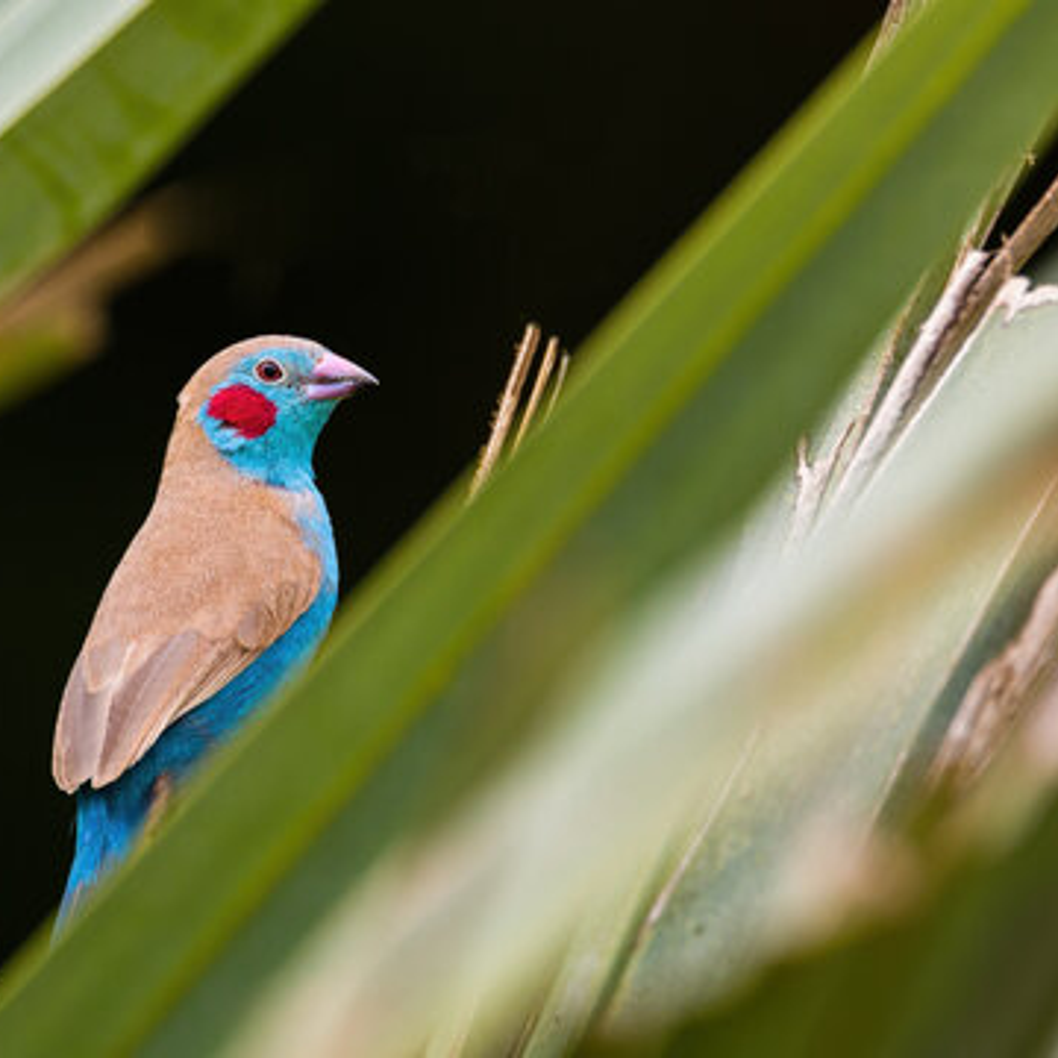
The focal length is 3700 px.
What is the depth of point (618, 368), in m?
0.29
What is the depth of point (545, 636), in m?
0.29
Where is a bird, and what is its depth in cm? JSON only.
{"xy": [201, 595], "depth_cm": 61.4}
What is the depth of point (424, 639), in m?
0.29
